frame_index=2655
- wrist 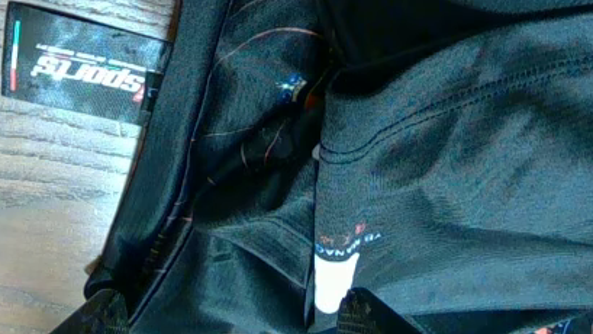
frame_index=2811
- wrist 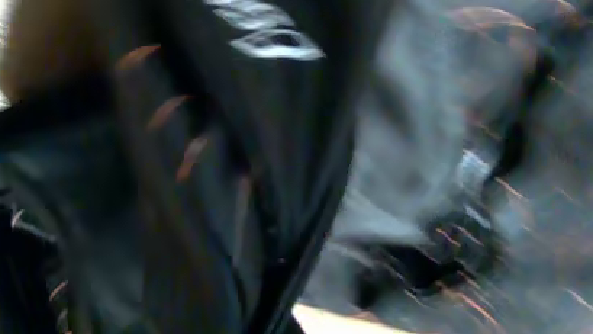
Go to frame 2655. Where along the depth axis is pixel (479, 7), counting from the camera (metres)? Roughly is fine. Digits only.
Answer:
0.14
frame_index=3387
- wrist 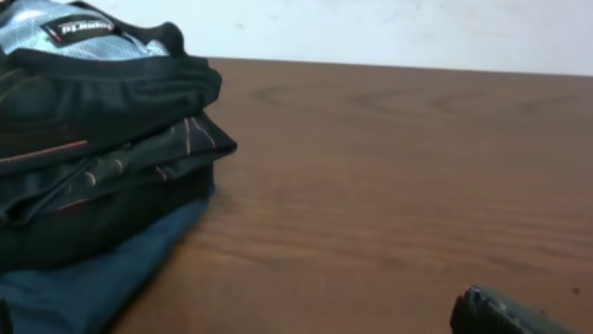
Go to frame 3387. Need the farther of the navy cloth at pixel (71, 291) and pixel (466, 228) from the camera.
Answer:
pixel (466, 228)
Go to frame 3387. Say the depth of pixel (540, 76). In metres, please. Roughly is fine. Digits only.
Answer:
0.67
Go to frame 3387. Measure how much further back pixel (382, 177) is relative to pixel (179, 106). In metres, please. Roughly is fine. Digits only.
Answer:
0.15
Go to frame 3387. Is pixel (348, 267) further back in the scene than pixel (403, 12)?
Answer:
Nope
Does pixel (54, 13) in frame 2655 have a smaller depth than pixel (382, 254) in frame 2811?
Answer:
Yep
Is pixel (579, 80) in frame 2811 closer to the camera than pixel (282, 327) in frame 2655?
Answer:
Nope
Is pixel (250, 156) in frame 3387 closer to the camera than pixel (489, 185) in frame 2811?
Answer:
Nope
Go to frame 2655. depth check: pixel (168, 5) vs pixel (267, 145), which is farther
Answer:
pixel (267, 145)
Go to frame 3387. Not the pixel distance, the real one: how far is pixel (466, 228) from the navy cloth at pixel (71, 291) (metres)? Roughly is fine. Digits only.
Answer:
0.29
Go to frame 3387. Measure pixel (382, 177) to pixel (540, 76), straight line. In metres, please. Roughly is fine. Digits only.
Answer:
0.37
